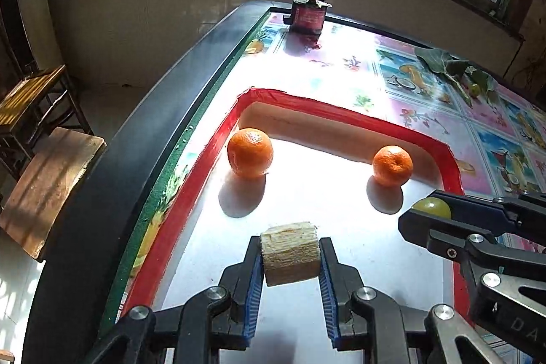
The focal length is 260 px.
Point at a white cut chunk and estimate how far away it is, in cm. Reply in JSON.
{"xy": [290, 248], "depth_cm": 10.6}
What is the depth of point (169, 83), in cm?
25.8
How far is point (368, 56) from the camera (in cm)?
36.9
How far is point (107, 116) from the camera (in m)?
1.248
